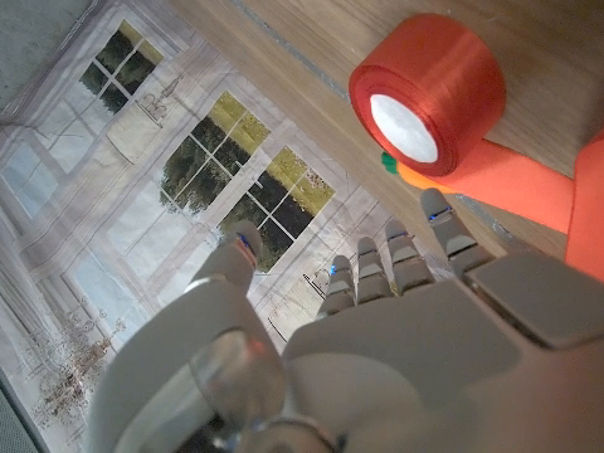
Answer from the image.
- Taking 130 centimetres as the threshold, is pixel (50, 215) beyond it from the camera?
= no
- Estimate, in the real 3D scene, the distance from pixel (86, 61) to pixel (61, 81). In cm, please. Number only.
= 8.5
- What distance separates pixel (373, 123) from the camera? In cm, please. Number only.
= 21.8
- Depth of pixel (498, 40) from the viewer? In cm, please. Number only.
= 14.2
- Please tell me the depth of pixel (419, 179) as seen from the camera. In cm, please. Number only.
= 26.3
